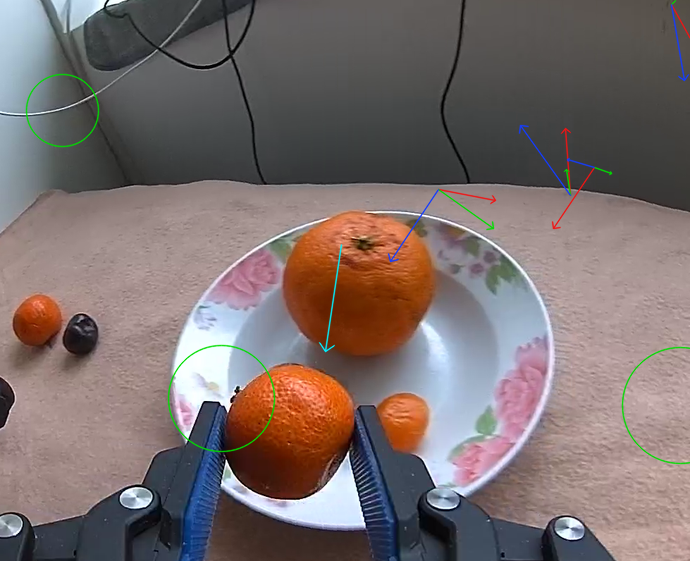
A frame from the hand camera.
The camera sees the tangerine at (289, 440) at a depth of 10 cm.
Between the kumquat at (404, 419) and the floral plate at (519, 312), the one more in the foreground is the kumquat.
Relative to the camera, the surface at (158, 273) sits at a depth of 30 cm.
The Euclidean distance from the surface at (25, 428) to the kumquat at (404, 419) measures 23 cm.
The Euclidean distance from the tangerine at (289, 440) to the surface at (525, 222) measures 24 cm.
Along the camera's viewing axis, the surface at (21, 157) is 42 cm out.
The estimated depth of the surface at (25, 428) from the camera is 21 cm.
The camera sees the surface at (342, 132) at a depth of 45 cm.
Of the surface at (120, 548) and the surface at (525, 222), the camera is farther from the surface at (525, 222).
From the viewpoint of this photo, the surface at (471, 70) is 37 cm away.
